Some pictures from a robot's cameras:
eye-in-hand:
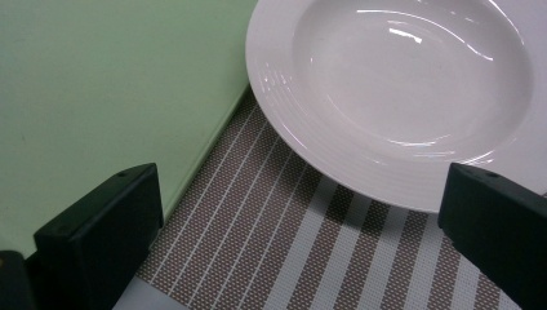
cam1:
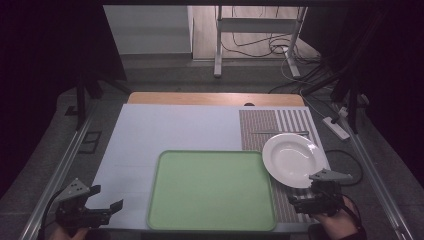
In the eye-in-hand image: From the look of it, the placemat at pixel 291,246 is 16.6 cm from the camera.
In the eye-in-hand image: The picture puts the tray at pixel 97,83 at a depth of 21.0 cm.
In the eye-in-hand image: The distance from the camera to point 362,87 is 19.7 cm.
